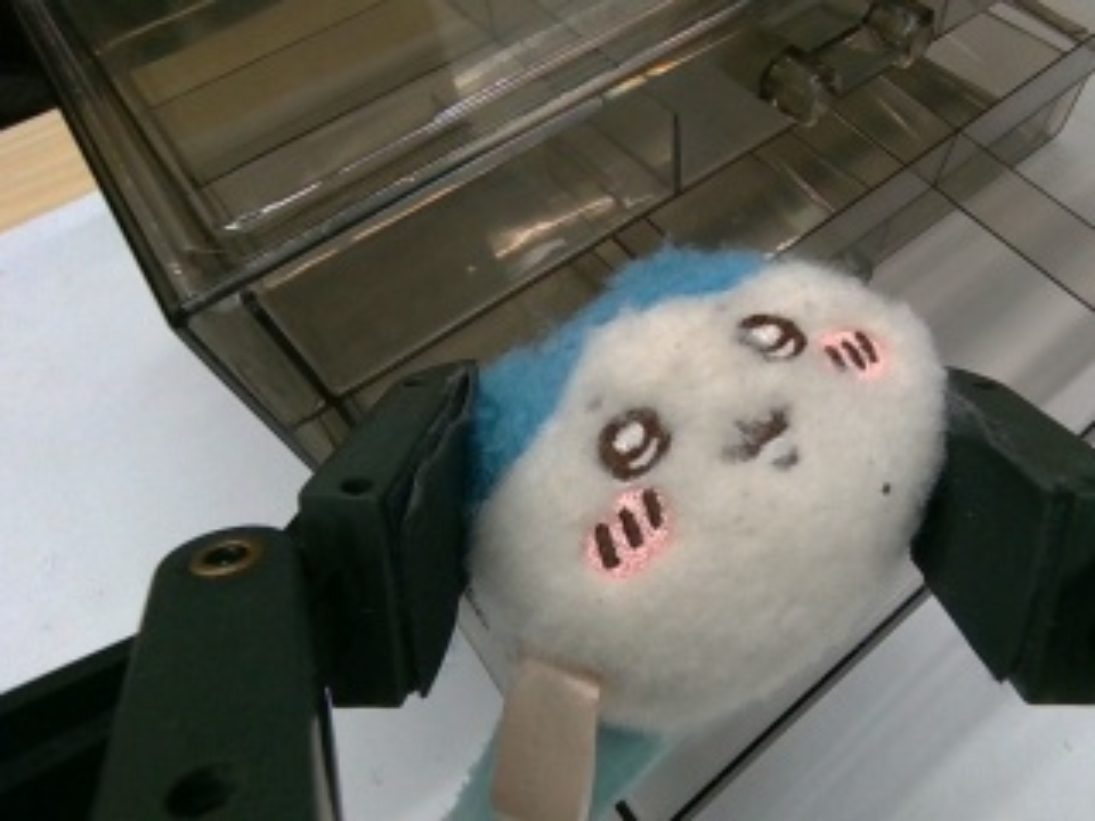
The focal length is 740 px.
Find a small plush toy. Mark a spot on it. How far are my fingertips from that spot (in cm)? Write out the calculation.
Where the fingertips would meet: at (711, 453), depth ≈ 11.2 cm
Small plush toy: at (710, 429), depth ≈ 8.3 cm
Ahead = object depth - fingertip depth = 8.3 - 11.2 = -2.9 cm
Right of the fingertips ≈ -0.3 cm
Down from the fingertips ≈ -0.4 cm
Distance = √(ahead² + right² + down²) = √((-2.9)² + (-0.3)² + (-0.4)²) = 2.9 cm
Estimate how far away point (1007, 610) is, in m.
0.08
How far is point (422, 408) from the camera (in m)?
0.09
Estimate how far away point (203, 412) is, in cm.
20.7
